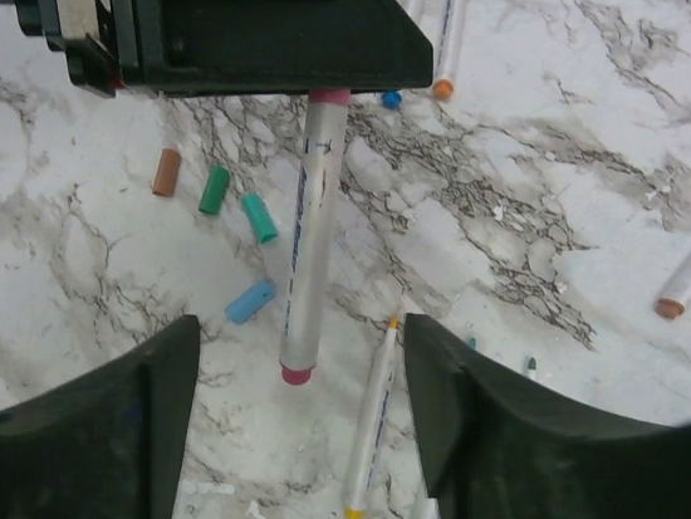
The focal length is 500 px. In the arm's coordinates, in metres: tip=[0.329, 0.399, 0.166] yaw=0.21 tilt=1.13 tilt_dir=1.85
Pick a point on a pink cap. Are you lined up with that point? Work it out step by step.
Pink cap: at (302, 376)
Spot straight below the gripper: (312, 330)
Offset right in the image: about -0.004 m
Offset up in the image: about -0.015 m
Image right, in the arm's axes = (cos(yaw), sin(yaw)) = (cos(0.21), sin(0.21)) = (0.978, 0.208)
Image up, in the arm's axes = (-sin(yaw), cos(yaw)) = (-0.208, 0.978)
Move = offset right * image right + offset up * image up = -0.004 * (0.978, 0.208) + (-0.015) * (-0.208, 0.978) = (-0.001, -0.016) m
Goal = tip + move = (0.329, 0.399) + (-0.001, -0.016) = (0.328, 0.383) m
Length of the move = sqrt((-0.001)^2 + (-0.016)^2) = 0.016 m
Lined up (within 0.02 m)? 0.016 < 0.02, so yes
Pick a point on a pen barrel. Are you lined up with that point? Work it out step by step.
Pen barrel: at (324, 137)
Spot straight below the gripper: (312, 330)
Offset right in the image: about 0.009 m
Offset up in the image: about 0.052 m
Image right, in the arm's axes = (cos(yaw), sin(yaw)) = (cos(0.21), sin(0.21)) = (0.978, 0.208)
Image up, in the arm's axes = (-sin(yaw), cos(yaw)) = (-0.208, 0.978)
Move = offset right * image right + offset up * image up = 0.009 * (0.978, 0.208) + 0.052 * (-0.208, 0.978) = (-0.002, 0.053) m
Goal = tip + move = (0.329, 0.399) + (-0.002, 0.053) = (0.327, 0.452) m
Length of the move = sqrt((-0.002)^2 + 0.053^2) = 0.053 m
Lined up (within 0.02 m)? 0.053 >= 0.02, so no
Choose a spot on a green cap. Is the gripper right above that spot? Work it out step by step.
Green cap: at (217, 181)
Spot straight below the gripper: (312, 330)
Offset right in the image: about -0.078 m
Offset up in the image: about 0.108 m
Image right, in the arm's axes = (cos(yaw), sin(yaw)) = (cos(0.21), sin(0.21)) = (0.978, 0.208)
Image up, in the arm's axes = (-sin(yaw), cos(yaw)) = (-0.208, 0.978)
Move = offset right * image right + offset up * image up = -0.078 * (0.978, 0.208) + 0.108 * (-0.208, 0.978) = (-0.099, 0.089) m
Goal = tip + move = (0.329, 0.399) + (-0.099, 0.089) = (0.230, 0.488) m
Length of the move = sqrt((-0.099)^2 + 0.089^2) = 0.133 m
Lined up (within 0.02 m)? 0.133 >= 0.02, so no
